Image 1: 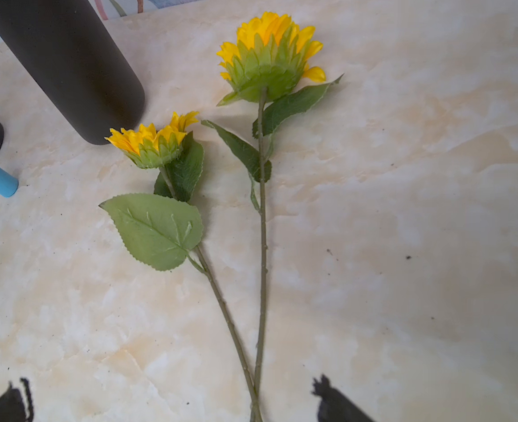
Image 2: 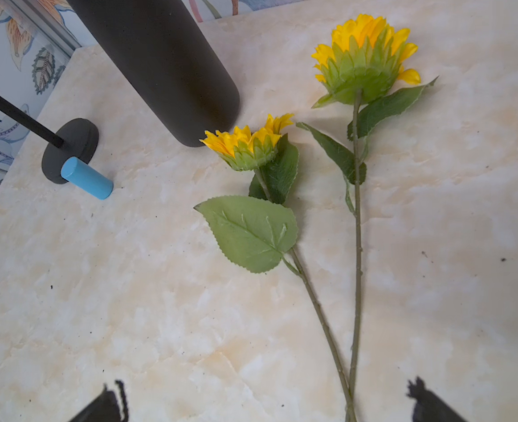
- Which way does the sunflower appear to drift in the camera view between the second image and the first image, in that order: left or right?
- left
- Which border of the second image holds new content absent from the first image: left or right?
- left
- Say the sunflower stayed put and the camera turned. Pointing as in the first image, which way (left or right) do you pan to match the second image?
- left
